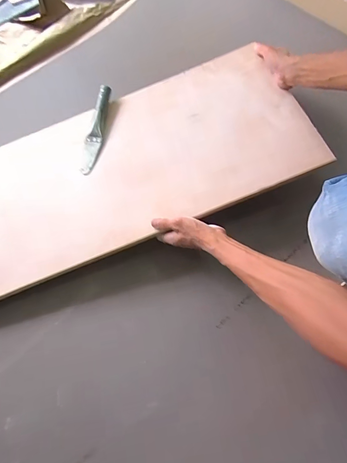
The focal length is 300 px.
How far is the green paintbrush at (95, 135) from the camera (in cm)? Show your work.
Opposite edges: (103, 85), (88, 174)
Physical span across the view ~ 19.7 cm
Span in pixels = sqrt((103 - 88)**2 + (174 - 85)**2) = 90 px
Depth = focal length * physical span / span in pixels = 300 * 19.7 / 90 = 65.7 cm
